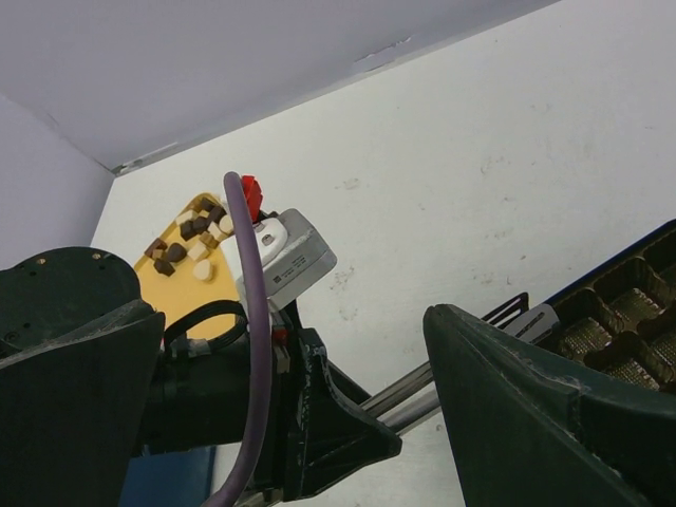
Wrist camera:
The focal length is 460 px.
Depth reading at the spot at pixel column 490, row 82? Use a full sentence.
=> From the viewpoint of this photo, the spot at pixel column 490, row 82 is 601 mm away.
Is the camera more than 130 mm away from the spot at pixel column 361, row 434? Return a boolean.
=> True
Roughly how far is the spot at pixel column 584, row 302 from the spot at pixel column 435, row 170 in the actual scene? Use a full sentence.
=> The distance separating the spot at pixel column 584, row 302 and the spot at pixel column 435, row 170 is roughly 248 mm.
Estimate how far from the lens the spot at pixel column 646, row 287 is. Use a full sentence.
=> The spot at pixel column 646, row 287 sits 394 mm from the camera.
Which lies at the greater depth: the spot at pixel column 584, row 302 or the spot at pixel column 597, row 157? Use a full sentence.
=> Of the spot at pixel column 584, row 302 and the spot at pixel column 597, row 157, the one sitting further away is the spot at pixel column 597, row 157.
